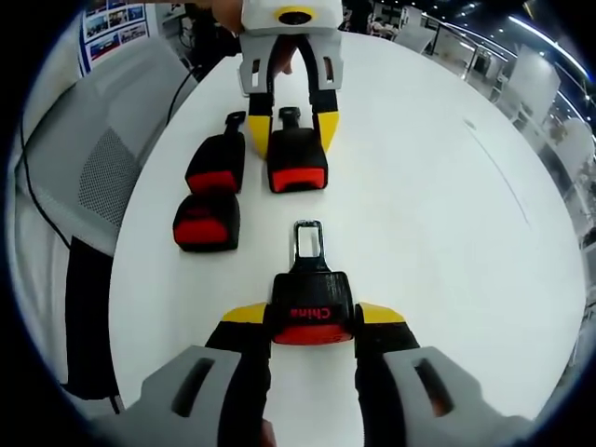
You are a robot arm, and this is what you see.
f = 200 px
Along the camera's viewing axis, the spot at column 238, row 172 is 16.2 centimetres out.
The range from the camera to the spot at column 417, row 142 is 23.4 centimetres.
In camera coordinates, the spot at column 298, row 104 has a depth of 26.2 centimetres.
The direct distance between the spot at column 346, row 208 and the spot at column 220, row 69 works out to 54.0 centimetres.
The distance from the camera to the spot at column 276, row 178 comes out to 16.2 centimetres.
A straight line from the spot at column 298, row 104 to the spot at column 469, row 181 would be 28.3 centimetres long.
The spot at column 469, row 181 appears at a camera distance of 20.6 centimetres.
